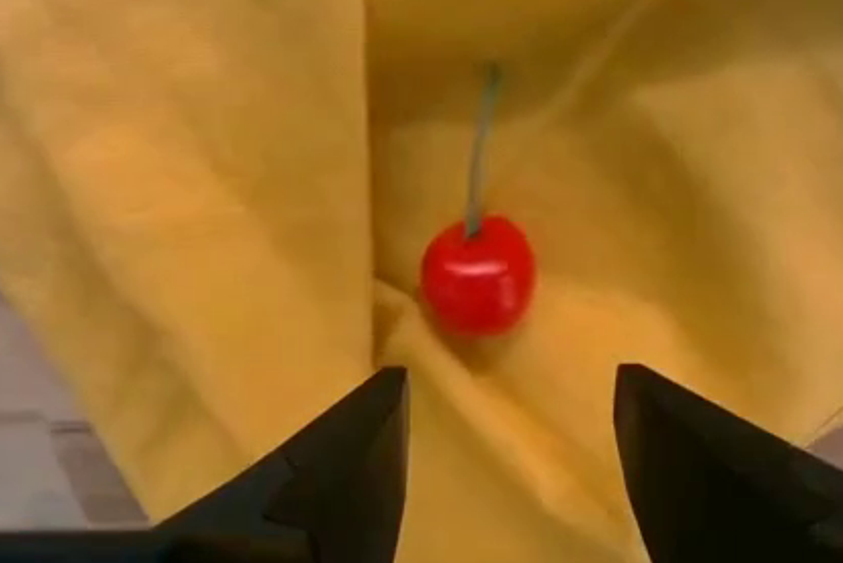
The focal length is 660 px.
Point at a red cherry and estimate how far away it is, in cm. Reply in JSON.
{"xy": [478, 269], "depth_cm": 13.4}
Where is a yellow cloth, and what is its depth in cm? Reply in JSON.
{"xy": [175, 82], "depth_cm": 11.8}
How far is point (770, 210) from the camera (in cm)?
13.5
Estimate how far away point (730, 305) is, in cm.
14.5
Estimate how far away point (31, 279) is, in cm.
15.2
